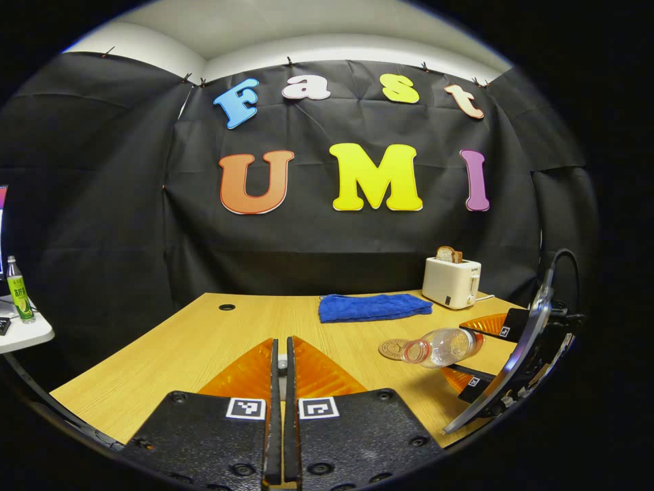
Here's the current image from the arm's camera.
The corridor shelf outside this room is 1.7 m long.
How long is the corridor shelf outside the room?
1.7 m long
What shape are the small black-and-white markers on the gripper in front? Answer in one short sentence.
The markers are square.
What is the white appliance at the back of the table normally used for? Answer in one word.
Toasting
How far does the white toaster at x=451, y=281 sit from the folded blue cloth at x=372, y=307 (meters)? Use a full sentence.
From the folded blue cloth at x=372, y=307 to the white toaster at x=451, y=281 it is 0.270 meters.
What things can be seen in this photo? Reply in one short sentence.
There is a wooden table with a blue cloth, a white appliance holding bread and a clear container, plus colourful letters on a black curtain and a green bottle to the left.
Please tell me the depth of the point at x=394, y=349 as seen from the camera. Use meters. Use a full sentence.
The camera sees the point at x=394, y=349 at a depth of 0.401 meters.
How far away does the white toaster at x=451, y=281 sit from the point where this was shot (meters)? Use a full sentence.
The depth of the white toaster at x=451, y=281 is 0.597 meters.
What's the range from the camera to the table at x=178, y=355 (meters)? Use a full sentence.
Along the camera's viewing axis, the table at x=178, y=355 is 0.296 meters out.
